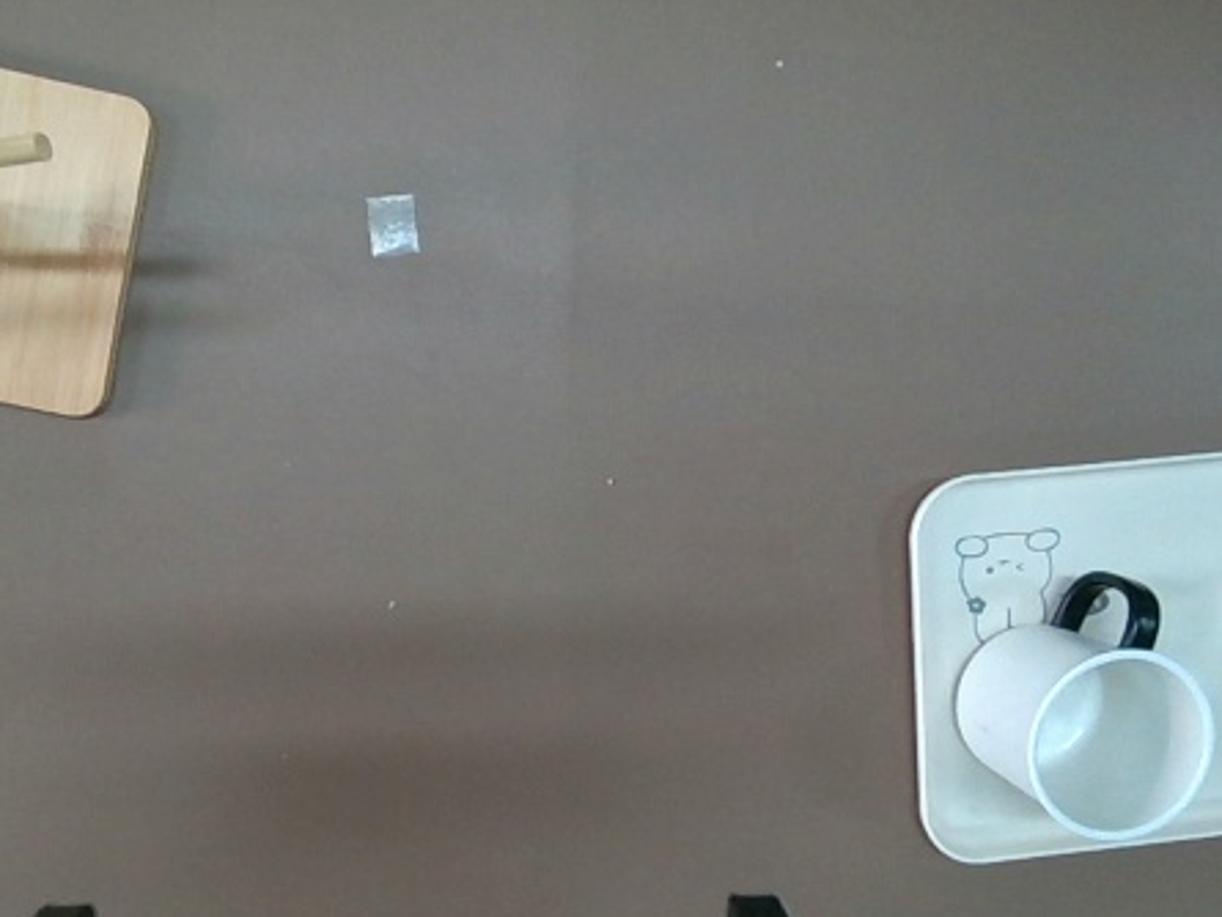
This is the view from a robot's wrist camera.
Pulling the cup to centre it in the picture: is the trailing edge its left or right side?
right
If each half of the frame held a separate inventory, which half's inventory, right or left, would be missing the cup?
left
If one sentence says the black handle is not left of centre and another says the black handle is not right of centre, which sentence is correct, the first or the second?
the first
